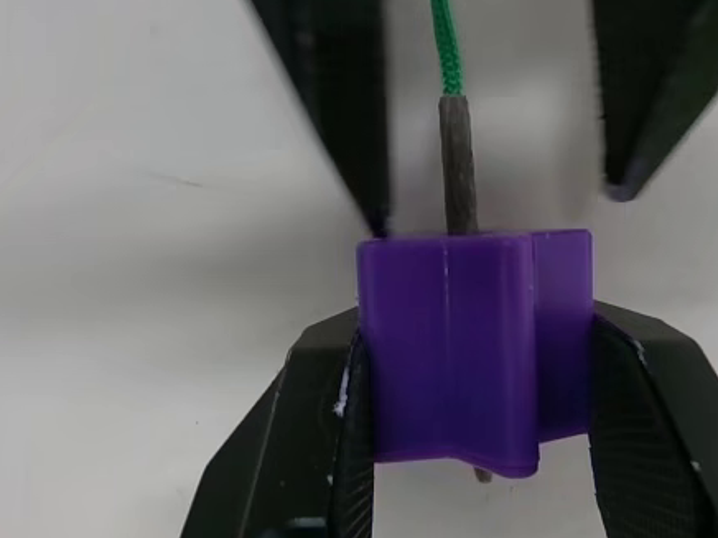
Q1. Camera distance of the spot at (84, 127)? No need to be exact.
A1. 4 inches.

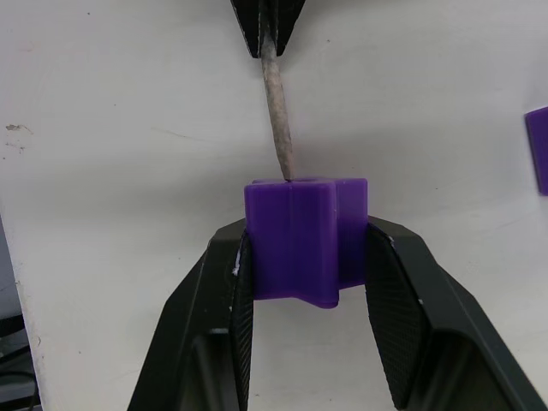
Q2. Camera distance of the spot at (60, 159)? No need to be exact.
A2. 4 inches.

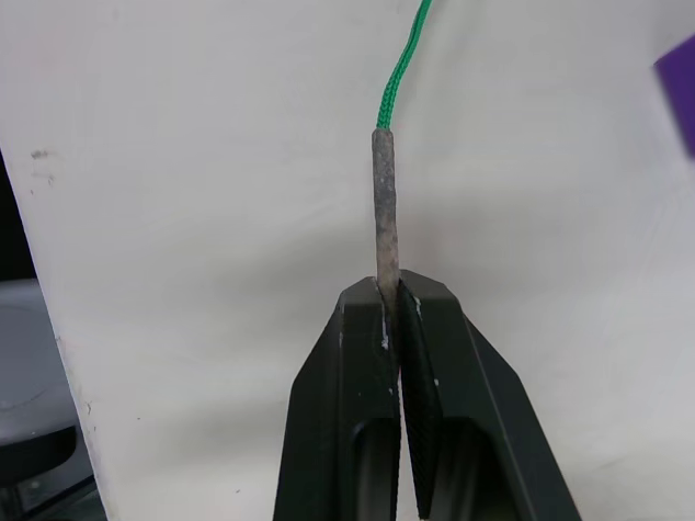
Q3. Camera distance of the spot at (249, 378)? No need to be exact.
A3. 4 inches.

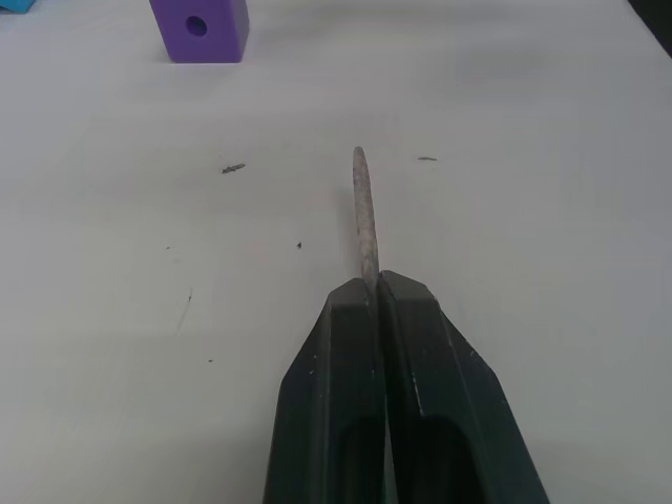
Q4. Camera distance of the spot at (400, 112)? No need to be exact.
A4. 6 inches.

